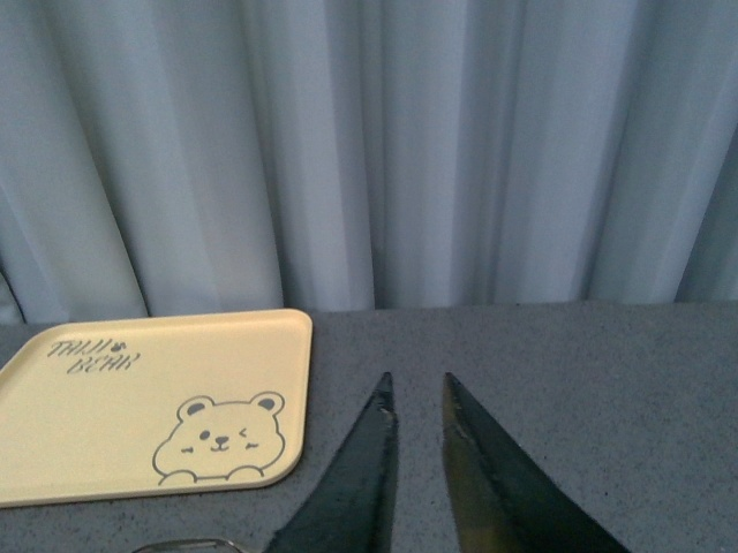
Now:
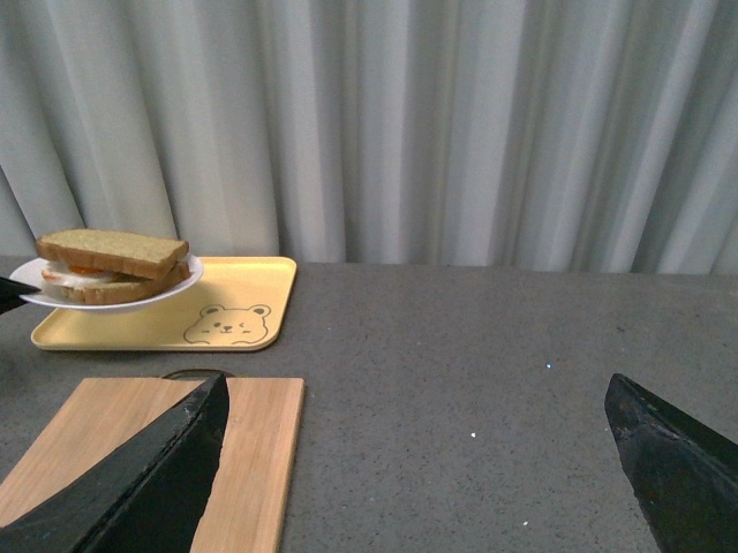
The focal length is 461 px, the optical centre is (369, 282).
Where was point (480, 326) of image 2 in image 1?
[601, 406]
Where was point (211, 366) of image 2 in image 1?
[200, 525]
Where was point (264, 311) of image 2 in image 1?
[275, 404]
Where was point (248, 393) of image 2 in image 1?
out of view
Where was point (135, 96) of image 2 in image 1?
[55, 90]
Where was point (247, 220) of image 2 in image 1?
[237, 262]
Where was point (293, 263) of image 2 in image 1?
[306, 317]
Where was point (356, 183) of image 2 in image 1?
[387, 200]
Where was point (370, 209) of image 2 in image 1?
[407, 234]
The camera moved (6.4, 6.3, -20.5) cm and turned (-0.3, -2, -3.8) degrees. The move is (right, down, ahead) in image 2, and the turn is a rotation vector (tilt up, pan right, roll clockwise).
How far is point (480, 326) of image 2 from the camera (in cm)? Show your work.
Match in image 1: (601, 406)
Lens distortion: small
With the camera's turn undone = (601, 406) rotated by (0.3, 2, 3.8) degrees = (612, 422)
Disparity in x = 612 - 480 = 132 px
Pixels from centre = 612 - 369 = 243 px
Depth = (focal length * move right - pixels from centre * move ahead) / disparity = (461 * 6.4 - 243 * (-20.5)) / 132 = (2950.4 - (-4981.5)) / 132 = 7931.9 / 132 = 60.1 cm
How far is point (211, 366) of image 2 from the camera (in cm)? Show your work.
Match in image 1: (200, 525)
Lens distortion: small
With the camera's turn undone = (200, 525) rotated by (0.3, 2, 3.8) degrees = (203, 508)
Disparity in y = 508 - 366 = 142 px
Pixels from centre = 508 - 282 = 226 px
Depth = (focal length * move down - pixels from centre * move ahead) / disparity = (461 * 6.3 - 226 * (-20.5)) / 142 = (2904.3 - (-4633)) / 142 = 7537.3 / 142 = 53.1 cm
